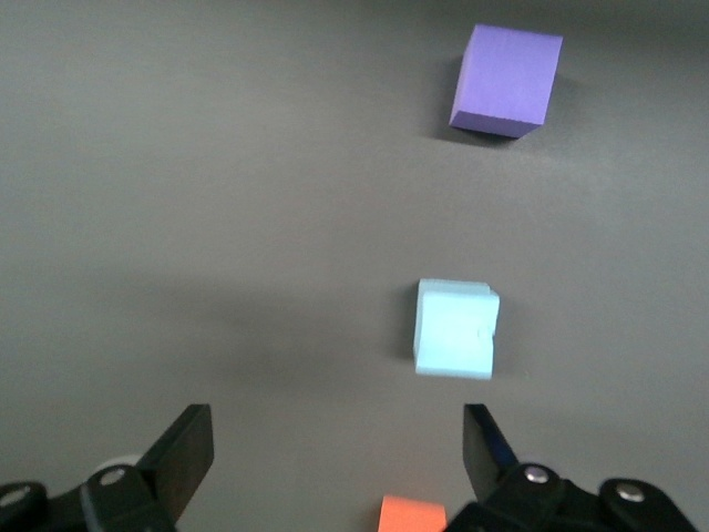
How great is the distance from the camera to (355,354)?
1.299ft

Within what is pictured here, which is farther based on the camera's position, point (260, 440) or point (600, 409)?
point (260, 440)

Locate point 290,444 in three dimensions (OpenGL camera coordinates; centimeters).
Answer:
(-6.5, -17.2, -41.5)

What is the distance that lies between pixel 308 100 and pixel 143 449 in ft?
1.240

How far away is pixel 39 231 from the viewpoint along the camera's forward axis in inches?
16.20

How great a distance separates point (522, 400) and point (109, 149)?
44.3cm

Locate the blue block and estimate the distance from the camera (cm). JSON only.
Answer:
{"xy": [455, 328], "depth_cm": 32.2}

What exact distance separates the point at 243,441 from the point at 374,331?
0.173m

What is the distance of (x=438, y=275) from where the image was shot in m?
0.379

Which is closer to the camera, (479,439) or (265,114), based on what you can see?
(479,439)

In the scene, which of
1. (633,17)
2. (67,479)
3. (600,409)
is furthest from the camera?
(67,479)

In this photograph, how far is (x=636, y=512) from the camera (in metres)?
0.089

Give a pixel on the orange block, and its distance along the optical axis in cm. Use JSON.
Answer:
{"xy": [411, 515], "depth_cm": 39.5}

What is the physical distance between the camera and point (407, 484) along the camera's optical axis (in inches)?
16.08

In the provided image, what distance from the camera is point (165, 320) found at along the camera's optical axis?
1.347 ft

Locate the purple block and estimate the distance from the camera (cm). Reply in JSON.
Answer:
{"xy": [506, 80], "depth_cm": 29.8}

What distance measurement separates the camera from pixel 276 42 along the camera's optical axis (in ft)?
1.200

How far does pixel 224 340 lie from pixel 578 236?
33.2cm

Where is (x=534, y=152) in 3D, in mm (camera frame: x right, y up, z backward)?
(148, 96, -357)

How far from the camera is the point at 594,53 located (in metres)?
0.343
